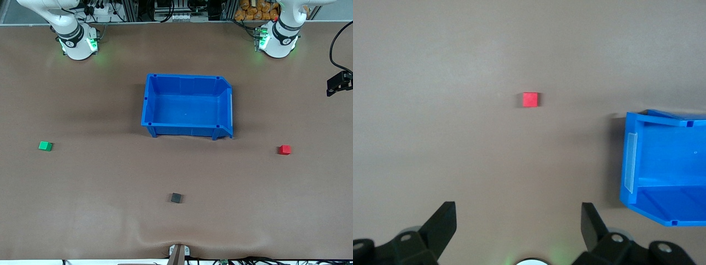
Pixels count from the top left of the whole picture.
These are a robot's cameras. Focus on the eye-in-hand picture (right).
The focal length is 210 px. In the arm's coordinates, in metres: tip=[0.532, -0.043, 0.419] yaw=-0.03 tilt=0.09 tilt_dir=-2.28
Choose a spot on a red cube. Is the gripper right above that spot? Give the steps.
Red cube: at (530, 99)
Where the gripper would land: (535, 134)
Offset right in the image ≈ -0.011 m
Offset up in the image ≈ 0.092 m
Image right, in the arm's axes = (cos(yaw), sin(yaw)) = (cos(-0.03), sin(-0.03)) = (1.000, -0.030)
Image up, in the arm's axes = (-sin(yaw), cos(yaw)) = (0.030, 1.000)
Move = offset right × image right + offset up × image up = -0.011 × (1.000, -0.030) + 0.092 × (0.030, 1.000) = (-0.008, 0.092) m
Goal = tip + move = (0.532, -0.043) + (-0.008, 0.092) = (0.524, 0.049) m
Distance to move = √((-0.008)² + 0.092²) = 0.092 m
Lined up (within 0.02 m)? 0.092 ≥ 0.02, so no
